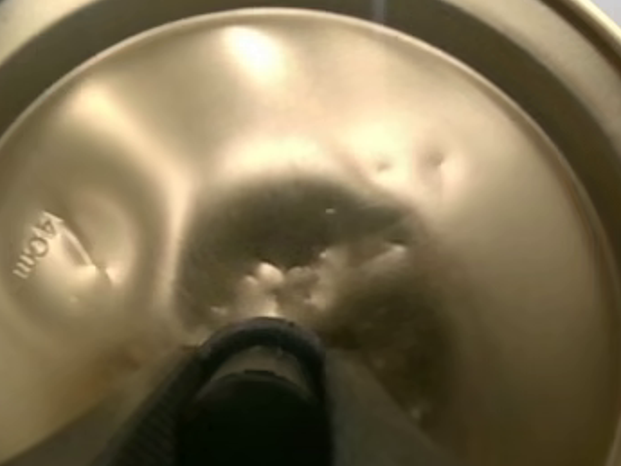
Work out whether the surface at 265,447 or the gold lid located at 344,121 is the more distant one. The gold lid located at 344,121.
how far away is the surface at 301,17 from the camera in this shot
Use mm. Around 154 millimeters.
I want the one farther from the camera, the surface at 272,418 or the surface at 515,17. The surface at 515,17.
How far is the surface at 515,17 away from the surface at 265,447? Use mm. Around 100 millimeters.
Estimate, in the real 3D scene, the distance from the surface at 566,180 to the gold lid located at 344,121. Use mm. Around 51 millimeters.
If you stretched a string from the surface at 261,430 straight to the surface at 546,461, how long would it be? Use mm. Around 81 millimeters.
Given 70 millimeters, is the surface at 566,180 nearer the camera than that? No.
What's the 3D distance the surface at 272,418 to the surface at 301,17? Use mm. Around 88 millimeters.
